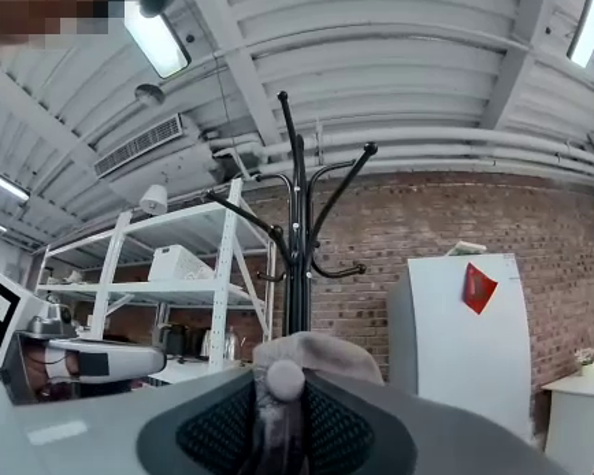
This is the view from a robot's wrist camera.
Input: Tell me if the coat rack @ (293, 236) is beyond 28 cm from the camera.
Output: Yes
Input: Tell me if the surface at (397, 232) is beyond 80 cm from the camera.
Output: Yes
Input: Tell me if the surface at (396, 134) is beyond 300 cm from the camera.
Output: No
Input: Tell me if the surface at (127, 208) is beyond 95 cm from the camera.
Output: Yes
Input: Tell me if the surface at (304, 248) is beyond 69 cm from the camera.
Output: No
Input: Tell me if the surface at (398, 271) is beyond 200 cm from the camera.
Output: No
